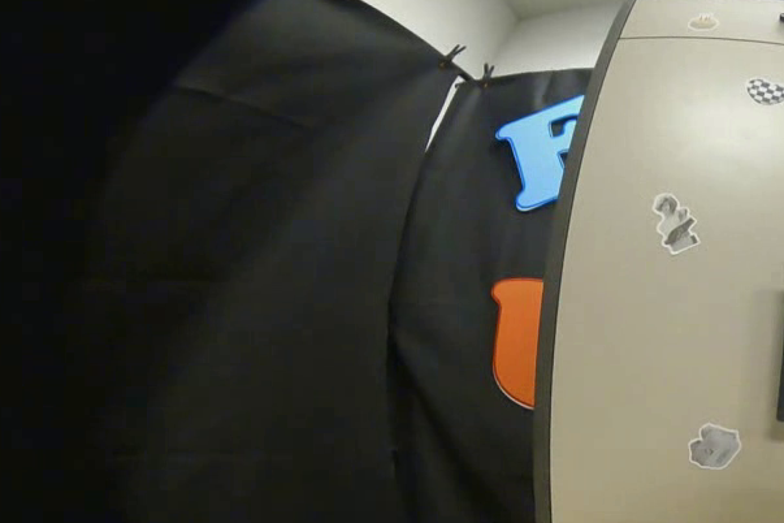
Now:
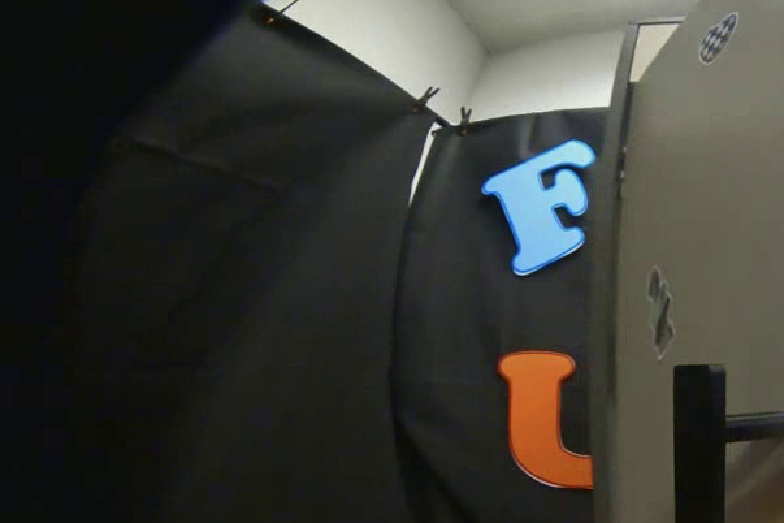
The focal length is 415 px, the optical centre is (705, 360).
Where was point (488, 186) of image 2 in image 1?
[501, 132]
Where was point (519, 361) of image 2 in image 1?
[510, 286]
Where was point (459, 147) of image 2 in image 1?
[479, 98]
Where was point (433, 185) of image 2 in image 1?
[452, 130]
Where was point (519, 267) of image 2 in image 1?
[522, 203]
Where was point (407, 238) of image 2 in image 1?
[422, 174]
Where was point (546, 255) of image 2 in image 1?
[547, 194]
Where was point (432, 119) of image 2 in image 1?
[456, 73]
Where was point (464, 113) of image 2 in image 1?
[487, 69]
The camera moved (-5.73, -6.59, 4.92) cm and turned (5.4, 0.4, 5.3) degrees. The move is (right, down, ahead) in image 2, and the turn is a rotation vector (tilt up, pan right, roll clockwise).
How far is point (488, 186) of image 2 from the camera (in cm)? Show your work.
Same point in image 1: (501, 132)
Lens distortion: too large to triangulate
Depth: about 84.8 cm
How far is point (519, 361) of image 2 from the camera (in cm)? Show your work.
Same point in image 1: (510, 286)
Lens distortion: too large to triangulate
Depth: about 84.7 cm
